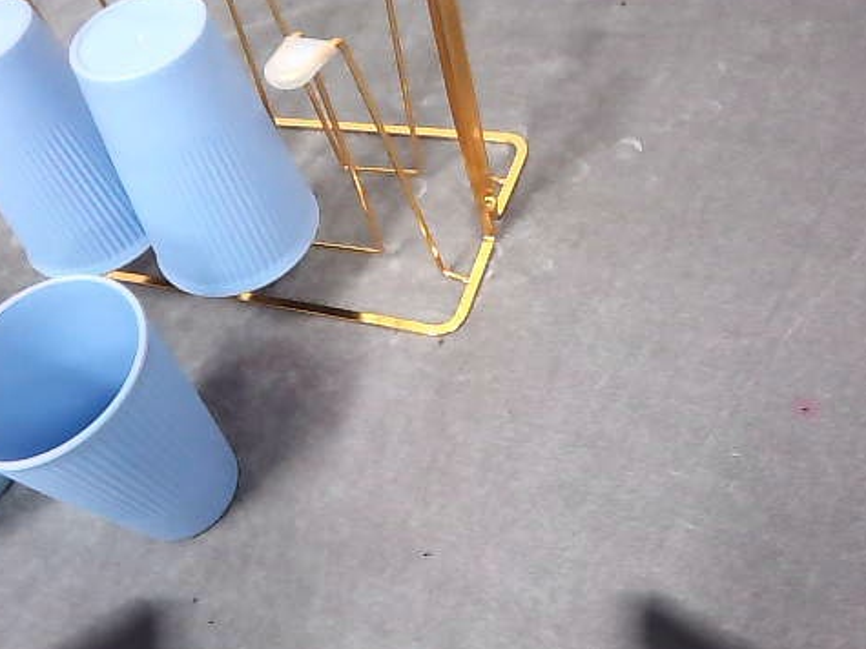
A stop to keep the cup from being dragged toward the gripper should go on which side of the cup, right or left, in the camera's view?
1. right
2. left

1. right

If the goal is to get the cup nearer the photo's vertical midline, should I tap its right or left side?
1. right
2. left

2. left

